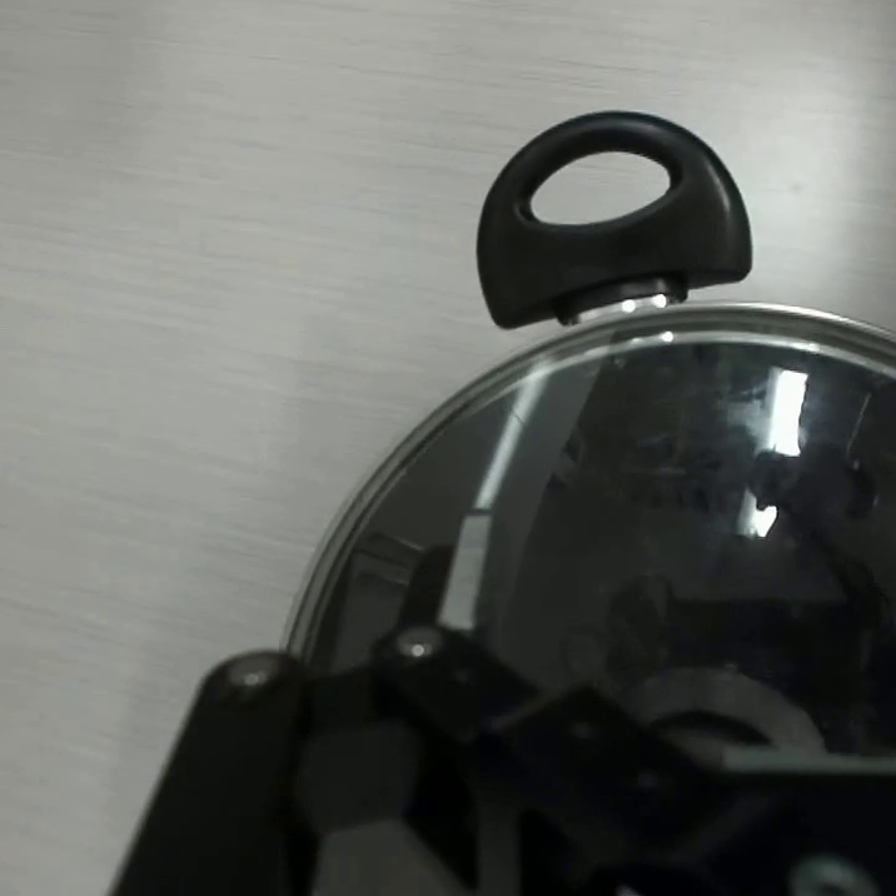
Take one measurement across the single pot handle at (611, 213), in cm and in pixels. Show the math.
Actual size ≈ 8.1 cm
Endpoints: (477, 239), (739, 190)
Size in pixels = √((739 − 477)² + (239 − 190)²) = 267 px
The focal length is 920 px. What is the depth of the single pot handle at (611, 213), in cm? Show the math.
Depth = focal length × actual size / size in pixels = 920 × 8.1 / 267 = 27.9 cm
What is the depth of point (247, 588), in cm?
39.2
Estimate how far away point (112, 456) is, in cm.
41.3
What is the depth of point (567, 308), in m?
0.28
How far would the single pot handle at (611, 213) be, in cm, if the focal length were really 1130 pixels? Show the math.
Depth = focal length × actual size / size in pixels = 1130 × 8.1 / 267 = 34.3 cm
